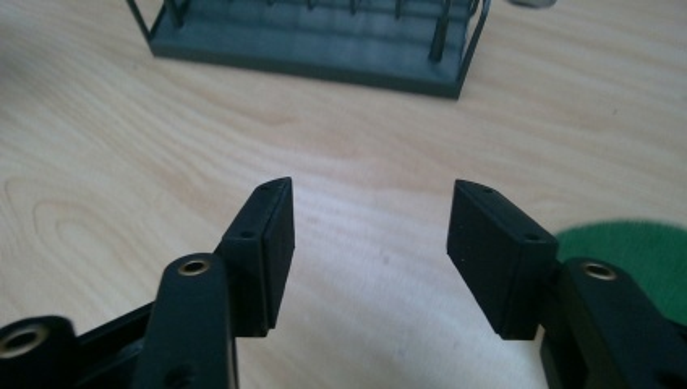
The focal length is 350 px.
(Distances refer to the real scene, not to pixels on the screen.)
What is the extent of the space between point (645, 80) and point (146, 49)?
34.9 centimetres

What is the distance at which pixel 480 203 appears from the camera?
89 millimetres

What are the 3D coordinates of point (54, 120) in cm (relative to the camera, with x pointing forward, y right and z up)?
(21.9, -18.1, 4.6)

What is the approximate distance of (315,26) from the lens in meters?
0.27

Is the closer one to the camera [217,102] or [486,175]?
[486,175]

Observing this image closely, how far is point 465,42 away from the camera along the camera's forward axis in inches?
10.15

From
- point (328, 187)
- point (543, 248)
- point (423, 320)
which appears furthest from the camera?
point (328, 187)

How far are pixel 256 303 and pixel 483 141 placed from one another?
168 millimetres

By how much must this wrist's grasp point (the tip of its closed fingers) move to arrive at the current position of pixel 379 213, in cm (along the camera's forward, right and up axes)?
(6.1, 0.9, -0.3)

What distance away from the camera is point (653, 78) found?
232 millimetres

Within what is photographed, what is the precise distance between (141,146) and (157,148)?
0.033ft

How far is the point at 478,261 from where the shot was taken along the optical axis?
8.8 cm

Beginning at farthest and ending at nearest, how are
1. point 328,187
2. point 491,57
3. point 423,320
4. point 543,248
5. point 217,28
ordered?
point 217,28 > point 491,57 > point 328,187 > point 423,320 > point 543,248

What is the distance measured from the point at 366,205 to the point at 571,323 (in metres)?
0.12

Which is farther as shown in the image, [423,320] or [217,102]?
[217,102]

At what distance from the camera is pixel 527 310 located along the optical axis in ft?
0.25

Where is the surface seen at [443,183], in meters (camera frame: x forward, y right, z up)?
(0.184, 0.052, 0.005)

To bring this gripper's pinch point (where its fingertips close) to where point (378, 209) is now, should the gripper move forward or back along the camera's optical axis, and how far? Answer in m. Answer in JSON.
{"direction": "forward", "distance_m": 0.063}

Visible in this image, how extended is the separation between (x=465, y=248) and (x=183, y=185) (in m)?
0.15

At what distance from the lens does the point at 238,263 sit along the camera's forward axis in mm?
73

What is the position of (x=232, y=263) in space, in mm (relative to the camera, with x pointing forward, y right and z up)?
(73, -23, -14)

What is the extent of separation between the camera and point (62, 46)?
0.27 m

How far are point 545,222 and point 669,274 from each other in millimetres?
55

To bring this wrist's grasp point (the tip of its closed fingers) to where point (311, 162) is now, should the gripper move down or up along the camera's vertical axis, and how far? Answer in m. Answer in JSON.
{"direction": "up", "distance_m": 0.024}

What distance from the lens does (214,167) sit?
0.19 metres

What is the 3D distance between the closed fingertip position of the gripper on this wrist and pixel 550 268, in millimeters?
53

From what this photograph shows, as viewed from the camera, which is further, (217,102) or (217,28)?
(217,28)
